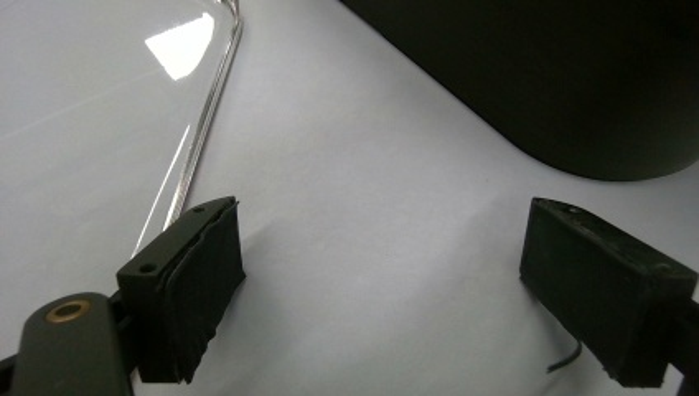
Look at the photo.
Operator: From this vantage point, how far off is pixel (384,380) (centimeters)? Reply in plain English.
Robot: From where the picture was taken, pixel (384,380) is about 9.0 centimeters away.
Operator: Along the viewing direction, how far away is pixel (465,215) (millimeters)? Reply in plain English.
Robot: Relative to the camera, pixel (465,215) sits at a depth of 111 millimeters.
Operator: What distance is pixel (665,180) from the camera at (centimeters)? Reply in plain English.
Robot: Pixel (665,180) lies at roughly 11.6 centimeters from the camera.
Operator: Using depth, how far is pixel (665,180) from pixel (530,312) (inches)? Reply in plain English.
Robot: The direct distance between pixel (665,180) and pixel (530,312) works out to 2.8 inches.
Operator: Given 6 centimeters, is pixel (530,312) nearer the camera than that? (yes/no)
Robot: no
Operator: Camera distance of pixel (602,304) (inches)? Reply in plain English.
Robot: Relative to the camera, pixel (602,304) sits at a depth of 2.6 inches.
